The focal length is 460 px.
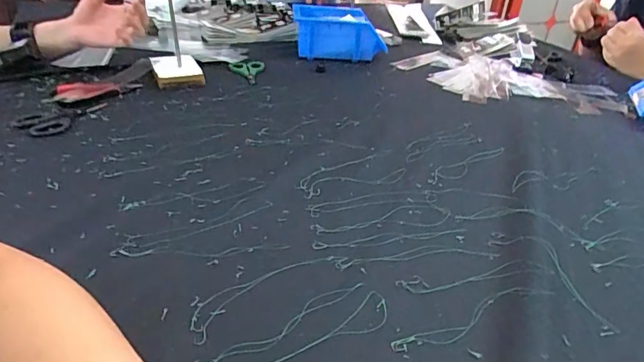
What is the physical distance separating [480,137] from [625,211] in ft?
0.682

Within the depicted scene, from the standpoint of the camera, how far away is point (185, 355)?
325 mm

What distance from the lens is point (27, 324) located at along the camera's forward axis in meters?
0.253

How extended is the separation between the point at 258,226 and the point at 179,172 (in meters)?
0.133

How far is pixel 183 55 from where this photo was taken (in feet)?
2.714

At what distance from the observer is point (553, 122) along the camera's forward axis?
2.345ft

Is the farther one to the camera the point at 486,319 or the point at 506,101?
the point at 506,101

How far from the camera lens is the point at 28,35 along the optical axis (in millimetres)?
740

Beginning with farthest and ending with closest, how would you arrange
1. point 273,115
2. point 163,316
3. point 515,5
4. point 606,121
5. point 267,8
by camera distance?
point 515,5 → point 267,8 → point 606,121 → point 273,115 → point 163,316

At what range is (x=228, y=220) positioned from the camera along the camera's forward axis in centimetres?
45.5

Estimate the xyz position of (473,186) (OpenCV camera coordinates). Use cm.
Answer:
(18.0, 0.7, 54.1)

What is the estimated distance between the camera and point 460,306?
1.243ft

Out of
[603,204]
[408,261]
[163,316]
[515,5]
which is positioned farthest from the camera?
[515,5]

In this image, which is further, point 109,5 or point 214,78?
point 214,78

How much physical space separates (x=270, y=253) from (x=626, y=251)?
0.358 m

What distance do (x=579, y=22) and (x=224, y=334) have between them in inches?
38.53

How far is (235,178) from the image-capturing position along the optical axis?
0.525 m

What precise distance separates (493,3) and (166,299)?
8.122 feet

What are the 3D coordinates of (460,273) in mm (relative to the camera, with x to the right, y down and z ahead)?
(127, 84, 416)

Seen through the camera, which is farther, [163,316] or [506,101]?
[506,101]

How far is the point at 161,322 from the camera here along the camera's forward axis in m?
0.347

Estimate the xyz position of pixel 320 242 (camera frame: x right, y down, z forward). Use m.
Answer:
(-0.001, 0.058, 0.439)

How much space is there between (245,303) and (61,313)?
0.457ft
